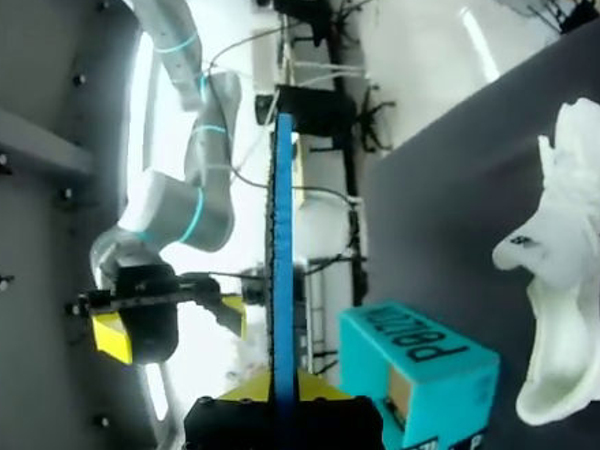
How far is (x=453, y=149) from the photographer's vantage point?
17.19 inches

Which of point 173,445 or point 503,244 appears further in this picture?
point 173,445

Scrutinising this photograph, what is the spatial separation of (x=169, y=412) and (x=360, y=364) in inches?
142.55

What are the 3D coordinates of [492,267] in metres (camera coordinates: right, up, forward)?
(0.285, -0.053, 0.352)

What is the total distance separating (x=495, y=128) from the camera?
0.324m

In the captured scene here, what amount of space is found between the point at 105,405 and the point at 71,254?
6.239 feet

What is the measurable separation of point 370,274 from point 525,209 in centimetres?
63.2

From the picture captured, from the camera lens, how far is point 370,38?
91.80 inches

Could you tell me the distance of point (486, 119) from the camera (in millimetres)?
341

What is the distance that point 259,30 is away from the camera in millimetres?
3253

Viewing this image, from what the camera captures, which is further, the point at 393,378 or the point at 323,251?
the point at 323,251

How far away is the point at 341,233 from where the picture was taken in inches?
126.81

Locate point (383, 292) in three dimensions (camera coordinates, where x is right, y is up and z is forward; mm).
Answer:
(241, -188, 782)

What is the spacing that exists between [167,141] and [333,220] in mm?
2141

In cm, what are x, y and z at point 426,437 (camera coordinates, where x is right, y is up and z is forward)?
(17.6, -27.7, 28.2)

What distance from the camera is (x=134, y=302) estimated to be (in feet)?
0.734

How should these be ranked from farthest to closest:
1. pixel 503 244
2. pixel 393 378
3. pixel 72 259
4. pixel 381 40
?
pixel 72 259
pixel 381 40
pixel 393 378
pixel 503 244

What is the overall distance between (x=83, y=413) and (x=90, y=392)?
29.9cm

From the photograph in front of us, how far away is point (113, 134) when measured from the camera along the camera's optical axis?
2.610 meters

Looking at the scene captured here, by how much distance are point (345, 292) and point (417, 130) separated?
6.594 ft

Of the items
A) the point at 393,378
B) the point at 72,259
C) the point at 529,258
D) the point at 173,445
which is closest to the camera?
the point at 529,258

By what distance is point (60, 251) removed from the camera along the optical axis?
2.224m

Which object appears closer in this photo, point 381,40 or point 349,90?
point 381,40
